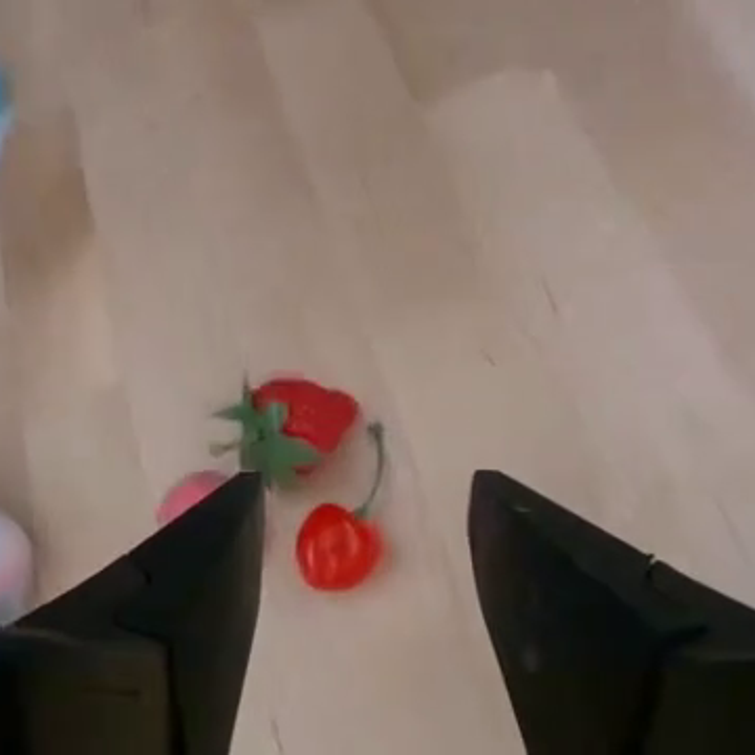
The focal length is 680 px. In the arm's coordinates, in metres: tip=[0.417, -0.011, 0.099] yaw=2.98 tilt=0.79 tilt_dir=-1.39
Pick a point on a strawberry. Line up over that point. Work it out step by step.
Strawberry: at (303, 412)
Where the gripper would land: (460, 573)
Error right in the image ≈ -0.040 m
Error up in the image ≈ 0.046 m
Image right, in the arm's axes = (cos(yaw), sin(yaw)) = (cos(2.98), sin(2.98)) = (-0.987, 0.161)
Image up, in the arm's axes = (-sin(yaw), cos(yaw)) = (-0.161, -0.987)
Move = error right × image right + error up × image up = -0.040 × (-0.987, 0.161) + 0.046 × (-0.161, -0.987) = (0.032, -0.052) m
Target = tip + move = (0.417, -0.011) + (0.032, -0.052) = (0.449, -0.063) m
Distance to move = √(0.032² + (-0.052)²) = 0.061 m
Lined up to begin with (within 0.02 m)? 0.061 ≥ 0.02, so no
